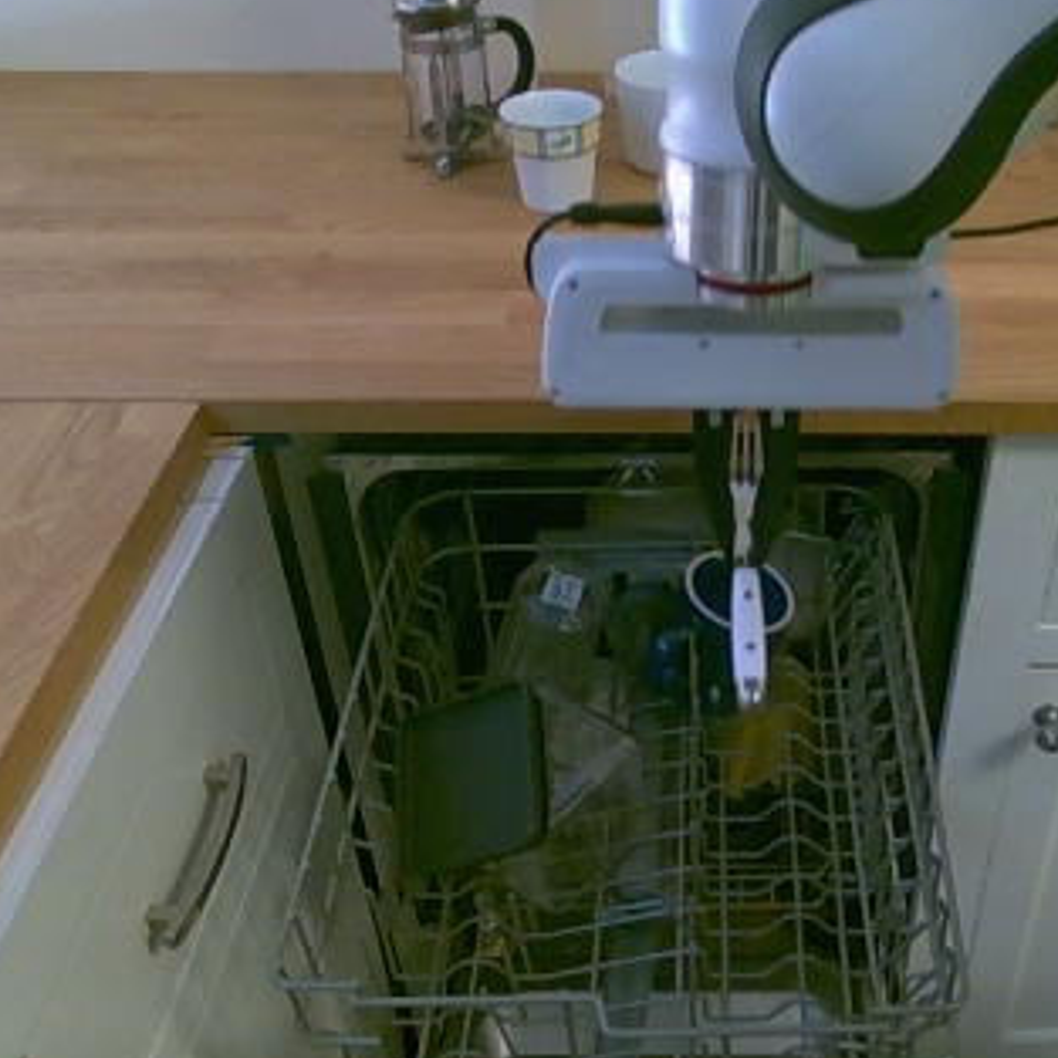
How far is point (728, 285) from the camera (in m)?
0.614
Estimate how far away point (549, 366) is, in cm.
65.0
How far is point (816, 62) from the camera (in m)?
0.445
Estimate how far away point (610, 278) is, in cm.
62.5
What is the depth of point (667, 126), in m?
0.590
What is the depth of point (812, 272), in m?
0.624
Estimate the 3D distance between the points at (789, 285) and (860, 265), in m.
0.033
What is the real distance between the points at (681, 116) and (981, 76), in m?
0.180
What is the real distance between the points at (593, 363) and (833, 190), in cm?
21.1
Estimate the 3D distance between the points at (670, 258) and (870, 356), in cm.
10.7
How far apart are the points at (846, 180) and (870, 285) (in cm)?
16.3
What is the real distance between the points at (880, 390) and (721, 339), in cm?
8.2
